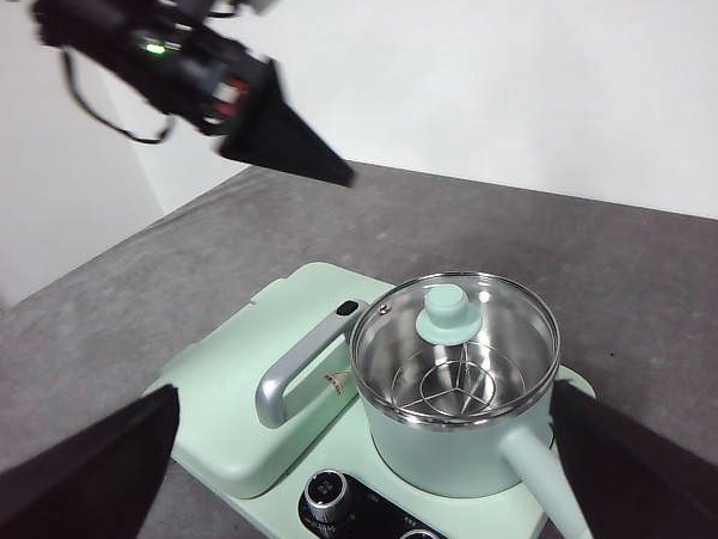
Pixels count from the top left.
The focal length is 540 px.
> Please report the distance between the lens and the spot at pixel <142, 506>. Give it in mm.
~107 mm
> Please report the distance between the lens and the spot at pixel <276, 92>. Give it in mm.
~351 mm
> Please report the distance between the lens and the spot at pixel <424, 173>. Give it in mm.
~962 mm
